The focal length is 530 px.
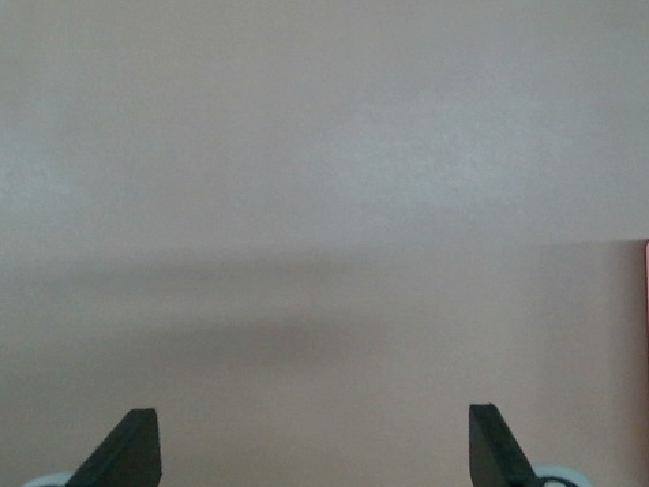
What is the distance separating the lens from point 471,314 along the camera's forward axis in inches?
23.40

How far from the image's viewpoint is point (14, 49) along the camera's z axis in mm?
611

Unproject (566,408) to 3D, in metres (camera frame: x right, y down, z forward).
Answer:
(0.276, 0.188, 0.593)

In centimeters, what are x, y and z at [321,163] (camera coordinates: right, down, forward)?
(-0.3, -9.1, 59.5)

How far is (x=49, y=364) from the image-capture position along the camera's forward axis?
631 mm

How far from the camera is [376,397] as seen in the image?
60.8cm

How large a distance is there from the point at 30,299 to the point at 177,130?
0.261m

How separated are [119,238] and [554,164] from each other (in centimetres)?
50.2

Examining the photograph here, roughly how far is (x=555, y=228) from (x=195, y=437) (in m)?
0.476

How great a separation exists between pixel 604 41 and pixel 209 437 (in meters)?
0.636

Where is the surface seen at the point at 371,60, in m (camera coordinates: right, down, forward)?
(0.053, -0.206, 0.584)

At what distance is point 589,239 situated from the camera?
58.0cm

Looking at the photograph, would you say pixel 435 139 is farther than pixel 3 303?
No

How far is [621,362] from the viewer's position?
58.6 centimetres

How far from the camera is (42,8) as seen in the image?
606mm

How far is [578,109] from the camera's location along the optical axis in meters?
0.571

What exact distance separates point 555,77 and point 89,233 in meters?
0.559

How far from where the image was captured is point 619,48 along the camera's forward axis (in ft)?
1.848

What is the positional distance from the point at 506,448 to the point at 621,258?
0.542 metres

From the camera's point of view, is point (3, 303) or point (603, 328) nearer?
point (603, 328)
